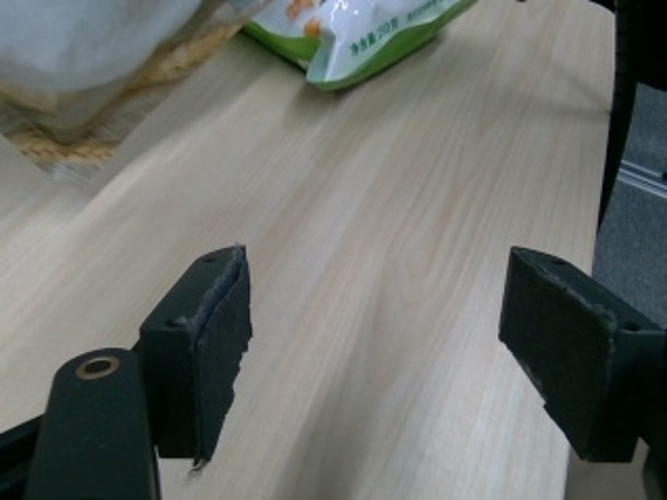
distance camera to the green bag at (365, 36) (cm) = 21.9
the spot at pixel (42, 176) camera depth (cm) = 19.6
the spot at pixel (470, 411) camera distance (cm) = 15.9
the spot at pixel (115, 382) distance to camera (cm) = 6.4
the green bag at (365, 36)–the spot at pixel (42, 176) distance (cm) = 16.0
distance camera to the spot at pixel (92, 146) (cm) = 18.7
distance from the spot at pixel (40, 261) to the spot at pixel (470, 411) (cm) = 17.0
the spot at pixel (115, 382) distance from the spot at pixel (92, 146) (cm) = 15.4
